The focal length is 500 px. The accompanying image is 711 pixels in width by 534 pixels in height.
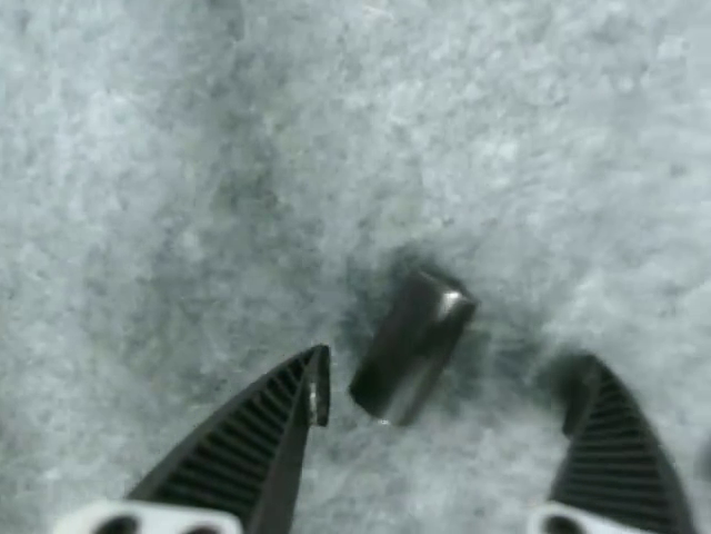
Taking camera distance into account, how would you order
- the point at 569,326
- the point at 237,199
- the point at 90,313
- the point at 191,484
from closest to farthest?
the point at 191,484
the point at 569,326
the point at 237,199
the point at 90,313

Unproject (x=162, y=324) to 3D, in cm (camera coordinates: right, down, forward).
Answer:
(-6.6, 1.8, 16.0)

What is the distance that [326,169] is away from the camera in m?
0.138

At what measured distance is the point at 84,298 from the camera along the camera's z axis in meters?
0.168

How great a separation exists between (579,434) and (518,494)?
0.042m

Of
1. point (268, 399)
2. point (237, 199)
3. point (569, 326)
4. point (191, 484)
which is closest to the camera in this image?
point (191, 484)

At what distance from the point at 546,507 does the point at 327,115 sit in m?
0.106

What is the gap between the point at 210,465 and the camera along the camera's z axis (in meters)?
0.082

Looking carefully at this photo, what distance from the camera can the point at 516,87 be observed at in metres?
0.122

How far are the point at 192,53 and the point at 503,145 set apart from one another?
94 mm

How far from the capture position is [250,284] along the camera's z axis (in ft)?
0.488

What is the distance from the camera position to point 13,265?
17.6 cm

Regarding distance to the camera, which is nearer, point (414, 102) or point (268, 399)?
point (268, 399)

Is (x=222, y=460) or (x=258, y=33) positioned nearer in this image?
(x=222, y=460)

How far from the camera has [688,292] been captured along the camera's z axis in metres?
0.117

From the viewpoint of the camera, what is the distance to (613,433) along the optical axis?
0.317 ft

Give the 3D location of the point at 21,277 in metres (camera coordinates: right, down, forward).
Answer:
(-0.121, 0.004, 0.175)

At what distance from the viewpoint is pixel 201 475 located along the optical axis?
0.263 feet

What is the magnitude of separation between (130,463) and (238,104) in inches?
4.87

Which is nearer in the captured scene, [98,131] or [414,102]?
[414,102]

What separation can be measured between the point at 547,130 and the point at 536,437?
77 millimetres

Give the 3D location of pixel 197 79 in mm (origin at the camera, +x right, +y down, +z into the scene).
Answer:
(-51, -55, 148)

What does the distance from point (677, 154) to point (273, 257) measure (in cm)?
10.5
